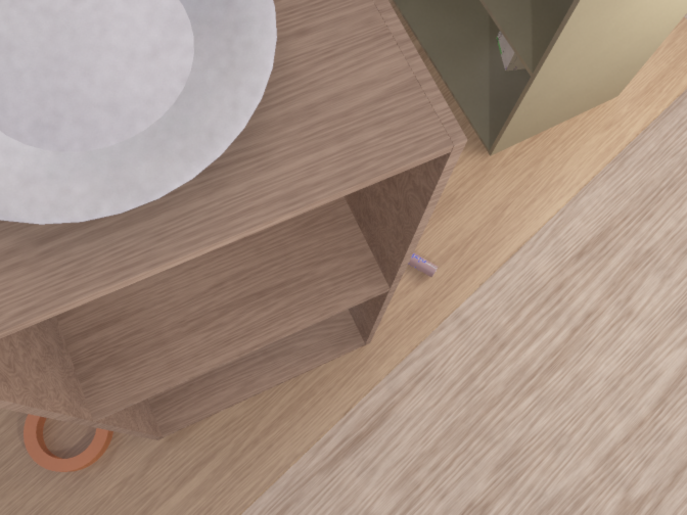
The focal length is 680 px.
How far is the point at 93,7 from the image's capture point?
0.37 meters

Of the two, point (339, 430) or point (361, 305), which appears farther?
point (339, 430)

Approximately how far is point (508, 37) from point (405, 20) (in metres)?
0.30

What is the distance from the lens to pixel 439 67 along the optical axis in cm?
107.3

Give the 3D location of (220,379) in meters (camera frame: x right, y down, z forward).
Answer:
(-0.166, 0.164, 0.907)

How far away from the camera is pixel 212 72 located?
0.36 metres

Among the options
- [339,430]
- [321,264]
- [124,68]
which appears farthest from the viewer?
[339,430]

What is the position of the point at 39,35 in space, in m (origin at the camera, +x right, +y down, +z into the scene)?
(-0.165, -0.121, 0.366)

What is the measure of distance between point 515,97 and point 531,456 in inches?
33.06

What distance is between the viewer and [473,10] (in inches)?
43.68

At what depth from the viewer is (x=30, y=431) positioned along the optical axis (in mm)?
860

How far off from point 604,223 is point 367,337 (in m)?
1.03

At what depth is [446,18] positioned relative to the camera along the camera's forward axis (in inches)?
43.38

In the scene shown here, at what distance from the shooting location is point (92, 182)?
0.33 m

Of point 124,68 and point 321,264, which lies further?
point 321,264

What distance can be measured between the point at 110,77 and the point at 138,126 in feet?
0.11

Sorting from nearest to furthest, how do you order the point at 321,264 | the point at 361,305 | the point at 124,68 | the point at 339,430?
the point at 124,68 < the point at 321,264 < the point at 361,305 < the point at 339,430

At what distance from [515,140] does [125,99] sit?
776mm

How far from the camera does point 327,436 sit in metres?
1.50

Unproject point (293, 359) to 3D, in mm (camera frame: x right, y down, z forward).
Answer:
(-68, 139, 920)

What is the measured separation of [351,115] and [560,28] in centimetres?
47.8

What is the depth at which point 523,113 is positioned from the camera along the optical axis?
36.75 inches
